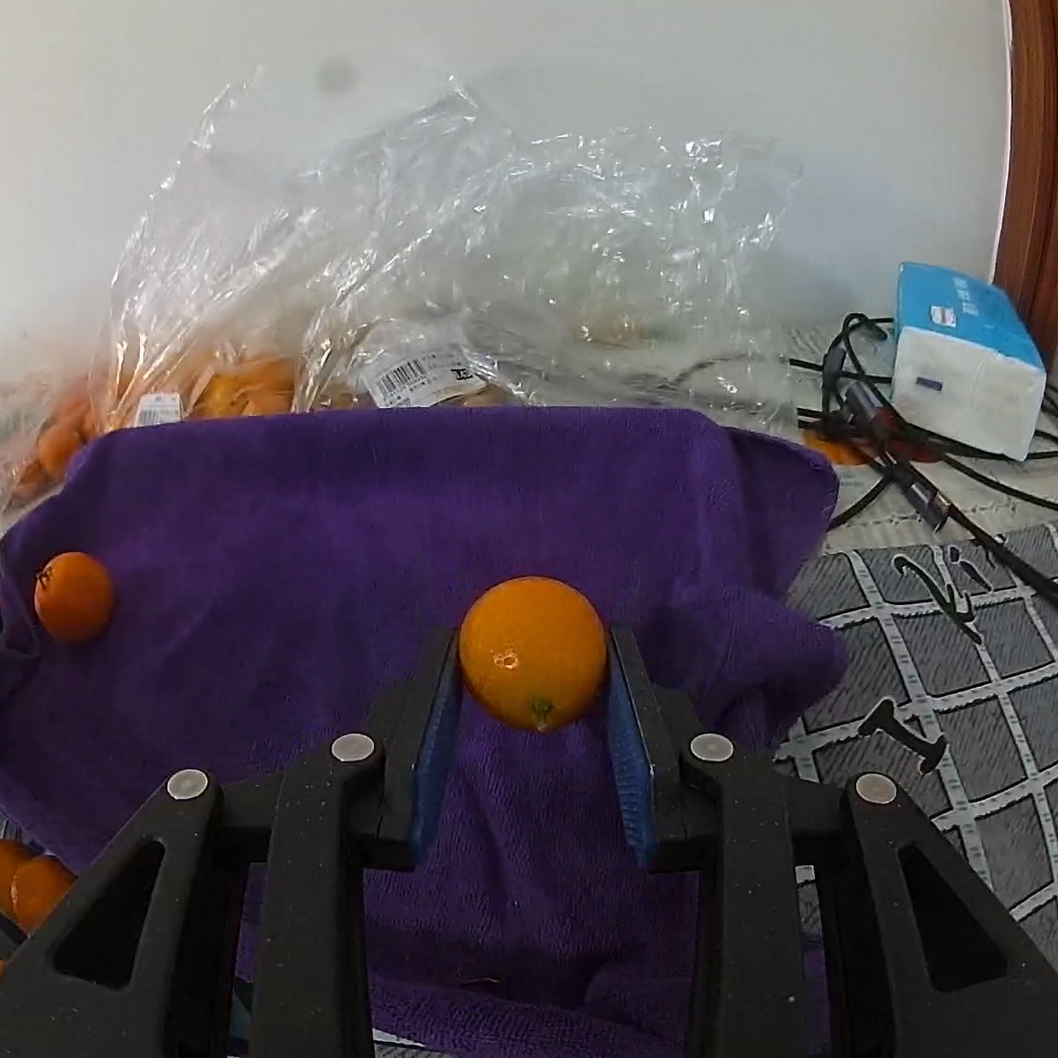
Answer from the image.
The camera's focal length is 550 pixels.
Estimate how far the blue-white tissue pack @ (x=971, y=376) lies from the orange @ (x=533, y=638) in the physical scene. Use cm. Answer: 25.8 centimetres
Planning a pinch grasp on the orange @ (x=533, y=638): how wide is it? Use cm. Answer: 2.9 centimetres
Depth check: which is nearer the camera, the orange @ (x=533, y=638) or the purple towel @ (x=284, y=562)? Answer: The orange
